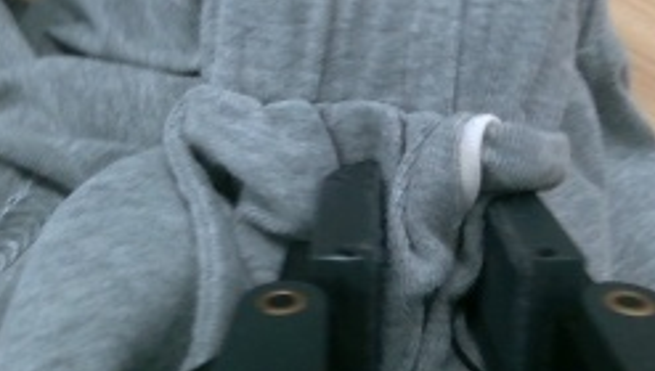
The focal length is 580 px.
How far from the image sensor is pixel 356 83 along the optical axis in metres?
0.100

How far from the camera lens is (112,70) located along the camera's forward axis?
0.149 m

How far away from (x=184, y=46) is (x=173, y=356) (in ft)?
0.285

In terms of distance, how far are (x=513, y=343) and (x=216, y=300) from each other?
45 millimetres

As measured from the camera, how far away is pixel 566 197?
102 millimetres

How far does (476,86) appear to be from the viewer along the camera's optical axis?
95 mm

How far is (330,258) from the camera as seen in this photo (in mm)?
76

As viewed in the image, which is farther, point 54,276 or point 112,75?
point 112,75

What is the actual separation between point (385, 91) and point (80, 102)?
8.7 centimetres

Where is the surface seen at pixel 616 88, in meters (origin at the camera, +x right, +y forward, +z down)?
(0.066, 0.127, -0.022)

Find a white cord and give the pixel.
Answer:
(473, 139)

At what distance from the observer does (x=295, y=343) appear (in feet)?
0.211

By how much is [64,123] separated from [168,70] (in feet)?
0.095

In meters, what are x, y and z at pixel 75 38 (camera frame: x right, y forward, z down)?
(-0.069, 0.164, -0.041)

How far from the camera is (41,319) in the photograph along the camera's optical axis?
87 millimetres

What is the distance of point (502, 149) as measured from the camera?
0.091 m

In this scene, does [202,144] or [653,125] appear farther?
[653,125]

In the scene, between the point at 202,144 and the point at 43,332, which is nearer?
the point at 43,332
